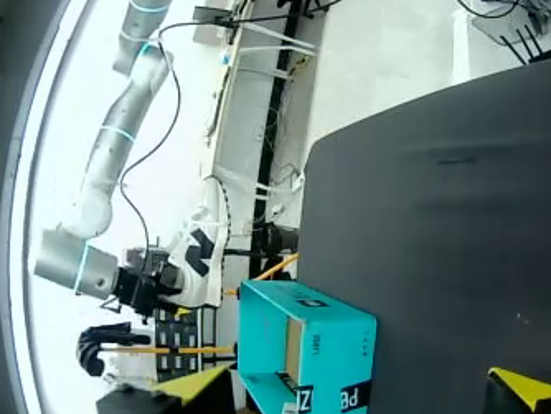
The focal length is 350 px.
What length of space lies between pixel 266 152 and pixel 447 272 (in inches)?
130.59

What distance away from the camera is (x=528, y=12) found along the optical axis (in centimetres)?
79.3

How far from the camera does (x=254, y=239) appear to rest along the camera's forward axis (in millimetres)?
3507

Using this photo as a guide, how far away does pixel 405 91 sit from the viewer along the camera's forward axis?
1791 millimetres

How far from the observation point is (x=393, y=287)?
578 mm

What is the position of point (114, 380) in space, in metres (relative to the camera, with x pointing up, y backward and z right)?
(-1.614, -2.912, -1.714)

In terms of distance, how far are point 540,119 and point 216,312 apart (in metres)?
3.29

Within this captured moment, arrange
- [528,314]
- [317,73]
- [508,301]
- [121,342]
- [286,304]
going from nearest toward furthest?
[528,314]
[508,301]
[286,304]
[121,342]
[317,73]

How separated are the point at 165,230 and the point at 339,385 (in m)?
2.87

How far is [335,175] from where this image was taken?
83.0cm

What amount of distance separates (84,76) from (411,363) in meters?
3.71

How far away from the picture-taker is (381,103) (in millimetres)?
1992

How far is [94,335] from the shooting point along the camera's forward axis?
2300 millimetres

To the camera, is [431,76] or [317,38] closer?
[431,76]

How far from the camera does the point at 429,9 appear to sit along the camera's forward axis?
65.24 inches

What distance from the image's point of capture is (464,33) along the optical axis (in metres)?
1.36

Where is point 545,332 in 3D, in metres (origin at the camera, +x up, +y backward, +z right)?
(-0.142, -0.296, 0.310)

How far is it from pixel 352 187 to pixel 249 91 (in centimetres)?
316.7

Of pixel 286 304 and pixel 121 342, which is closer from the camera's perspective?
pixel 286 304

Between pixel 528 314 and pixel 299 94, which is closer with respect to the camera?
pixel 528 314

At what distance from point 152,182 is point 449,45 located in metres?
2.69

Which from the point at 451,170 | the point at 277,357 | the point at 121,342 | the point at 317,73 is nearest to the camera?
the point at 451,170

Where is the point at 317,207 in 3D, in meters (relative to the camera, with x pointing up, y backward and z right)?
(0.000, -0.902, 0.109)
